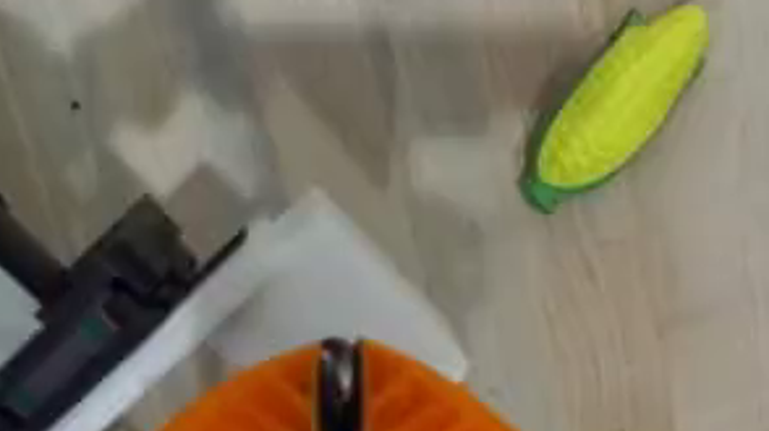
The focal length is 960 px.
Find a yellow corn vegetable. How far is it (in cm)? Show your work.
Pixel: (618, 100)
Endpoints: (525, 200), (702, 8)
Size in the image = √((702 − 525)² + (200 − 8)²) = 261 px
True size ≈ 9.5 cm
Depth = focal length × true size / size in the image = 960 × 9.5 / 261 = 34.9 cm
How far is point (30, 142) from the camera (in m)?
0.379
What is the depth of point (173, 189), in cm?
38.6
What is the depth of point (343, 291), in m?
0.207
